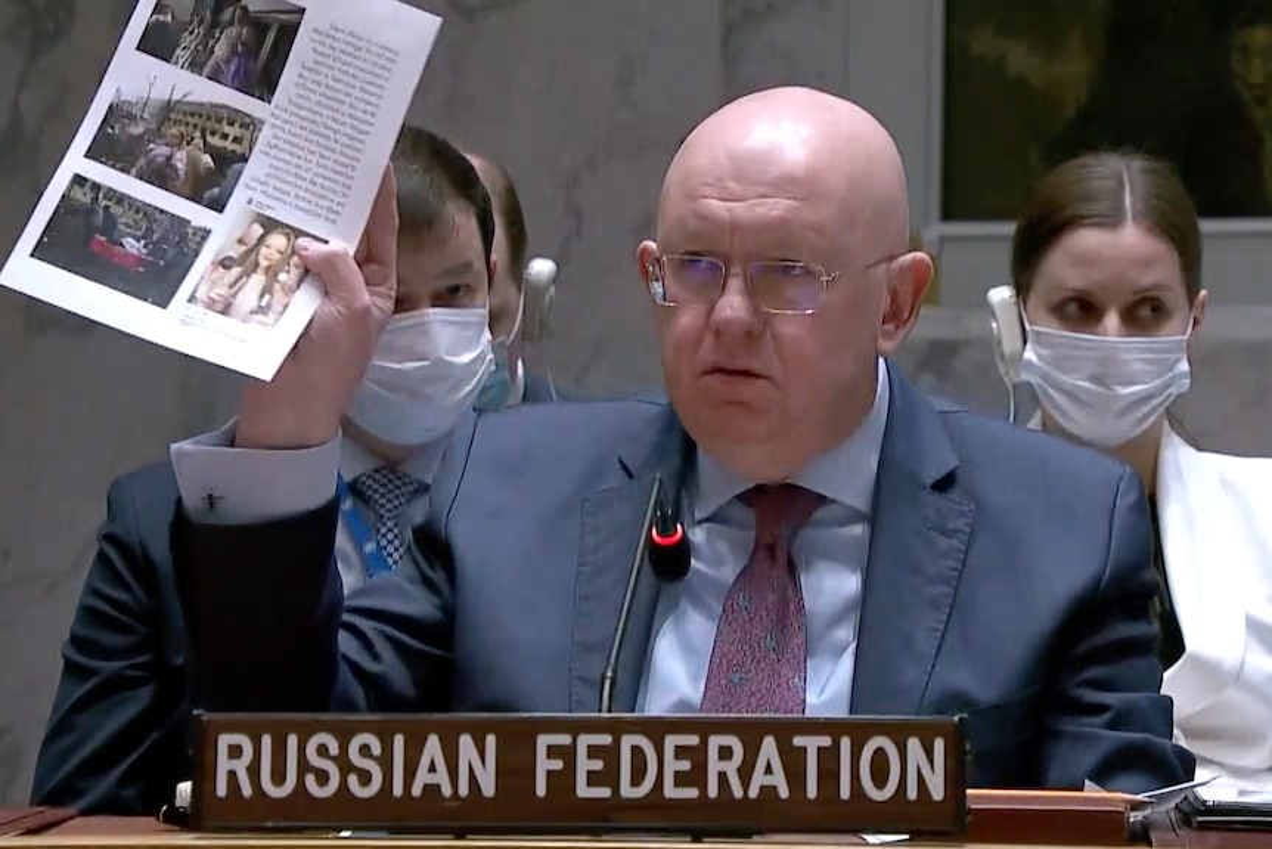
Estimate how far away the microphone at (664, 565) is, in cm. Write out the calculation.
Opposite edges: (663, 476), (602, 712)
Physical span across the line of sight ≈ 16.4 cm
Span in pixels = sqrt((663 - 602)^2 + (712 - 476)^2) = 244 px
Focal length ≈ 7760 px
Depth = focal length * physical span / span in pixels = 7760 * 16.4 / 244 = 521.6 cm
